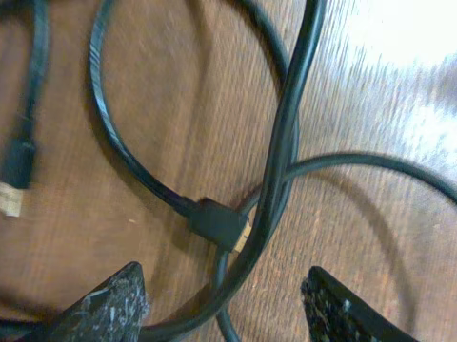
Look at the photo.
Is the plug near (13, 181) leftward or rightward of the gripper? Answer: Left
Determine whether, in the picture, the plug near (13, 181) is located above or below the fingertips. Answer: Above
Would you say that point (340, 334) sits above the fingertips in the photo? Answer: No
